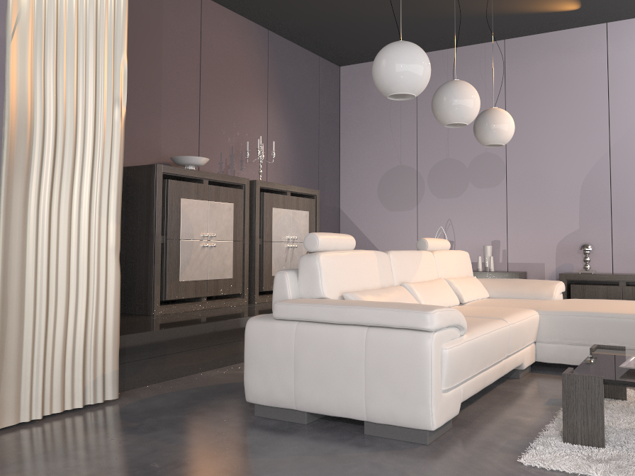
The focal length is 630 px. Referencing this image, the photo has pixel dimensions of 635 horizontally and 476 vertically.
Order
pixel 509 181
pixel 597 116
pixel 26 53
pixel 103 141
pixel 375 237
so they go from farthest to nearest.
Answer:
1. pixel 375 237
2. pixel 509 181
3. pixel 597 116
4. pixel 103 141
5. pixel 26 53

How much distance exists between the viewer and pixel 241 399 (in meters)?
3.25

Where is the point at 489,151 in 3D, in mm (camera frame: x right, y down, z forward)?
(1827, -922, 6600)

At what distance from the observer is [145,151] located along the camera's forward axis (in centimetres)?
491

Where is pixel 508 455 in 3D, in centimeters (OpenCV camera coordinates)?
(71, 81, 237)

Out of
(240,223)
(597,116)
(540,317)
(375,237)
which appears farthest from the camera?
(375,237)

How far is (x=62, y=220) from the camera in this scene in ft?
9.67

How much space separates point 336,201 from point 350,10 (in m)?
2.42

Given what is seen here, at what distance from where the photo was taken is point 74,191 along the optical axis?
3.00 metres

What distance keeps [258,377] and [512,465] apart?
3.81 feet

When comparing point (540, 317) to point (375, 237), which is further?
point (375, 237)

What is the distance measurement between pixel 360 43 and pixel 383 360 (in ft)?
16.1

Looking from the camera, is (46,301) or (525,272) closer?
(46,301)

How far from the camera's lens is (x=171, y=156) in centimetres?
515

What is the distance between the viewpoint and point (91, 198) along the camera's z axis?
3091 millimetres

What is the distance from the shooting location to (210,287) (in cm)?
494

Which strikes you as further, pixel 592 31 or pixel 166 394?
pixel 592 31

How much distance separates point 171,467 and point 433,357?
1046 mm

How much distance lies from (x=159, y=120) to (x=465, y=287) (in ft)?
8.92

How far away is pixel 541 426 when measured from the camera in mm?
2762

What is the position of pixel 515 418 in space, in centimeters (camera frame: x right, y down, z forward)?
(90, 82, 288)

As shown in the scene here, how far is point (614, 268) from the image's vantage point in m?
5.96

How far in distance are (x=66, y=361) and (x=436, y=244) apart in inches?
105
